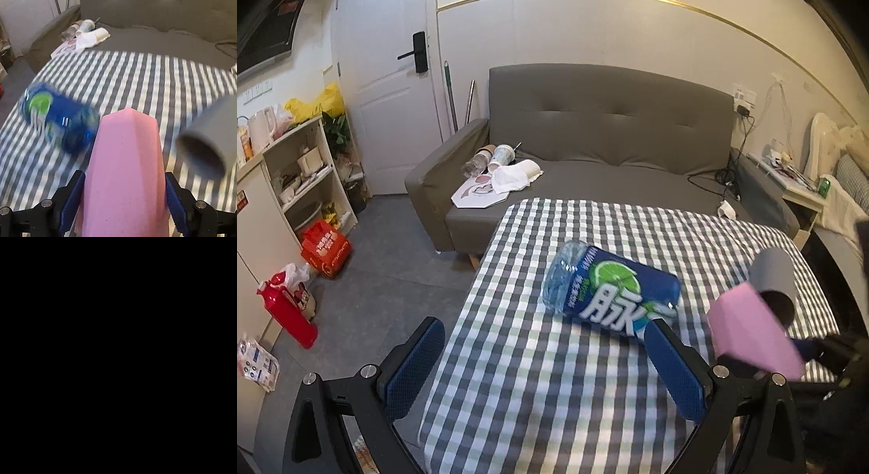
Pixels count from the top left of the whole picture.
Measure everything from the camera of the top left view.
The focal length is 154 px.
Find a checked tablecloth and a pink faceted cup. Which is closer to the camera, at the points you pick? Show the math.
Checked tablecloth: at (173, 79), depth ≈ 25.5 cm
Pink faceted cup: at (125, 181), depth ≈ 9.1 cm
Comparison: 9.1 < 25.5
Closer to the camera: pink faceted cup
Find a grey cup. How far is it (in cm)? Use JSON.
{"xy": [216, 138], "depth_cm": 12.0}
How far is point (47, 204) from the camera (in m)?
0.072
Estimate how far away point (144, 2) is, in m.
0.671
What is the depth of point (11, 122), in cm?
23.1
